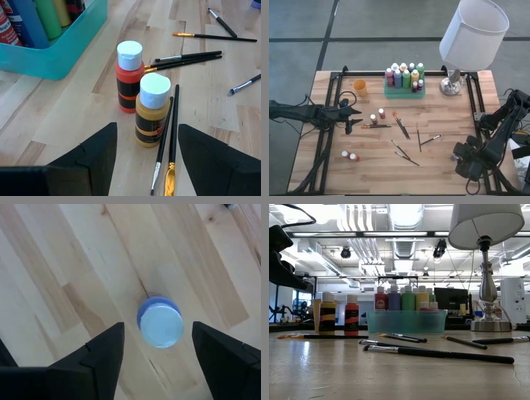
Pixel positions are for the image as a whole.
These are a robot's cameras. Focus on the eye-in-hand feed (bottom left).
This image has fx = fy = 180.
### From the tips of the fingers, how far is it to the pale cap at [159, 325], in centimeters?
0.4

